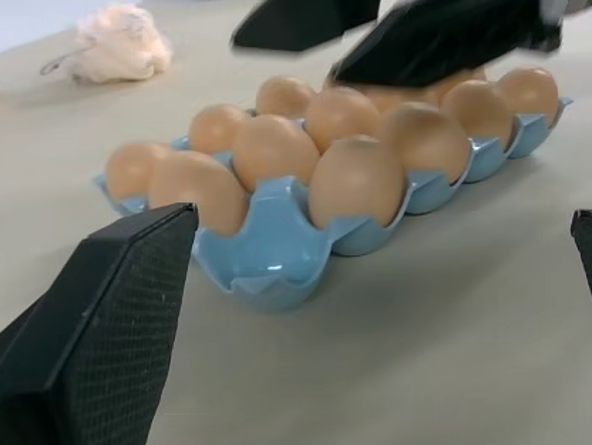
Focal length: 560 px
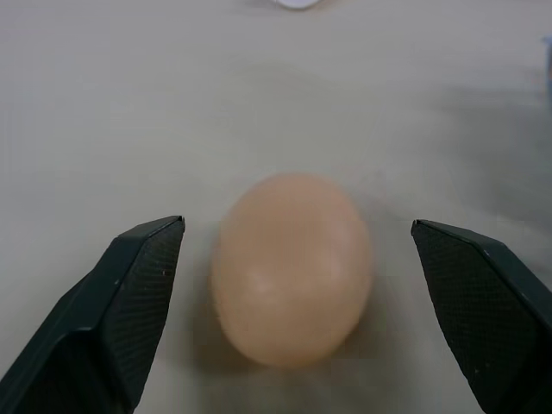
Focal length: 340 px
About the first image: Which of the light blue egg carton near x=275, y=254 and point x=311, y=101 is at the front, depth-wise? the light blue egg carton near x=275, y=254
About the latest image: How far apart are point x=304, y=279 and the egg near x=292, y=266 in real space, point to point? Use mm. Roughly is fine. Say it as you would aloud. four millimetres
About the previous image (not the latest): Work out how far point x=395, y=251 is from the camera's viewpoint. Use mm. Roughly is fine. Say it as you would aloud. two hundred fifty-one millimetres
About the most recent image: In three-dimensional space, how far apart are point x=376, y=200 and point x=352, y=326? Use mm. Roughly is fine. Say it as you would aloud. fifty-five millimetres
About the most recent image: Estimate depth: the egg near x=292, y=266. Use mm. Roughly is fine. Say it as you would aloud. eighty-six millimetres
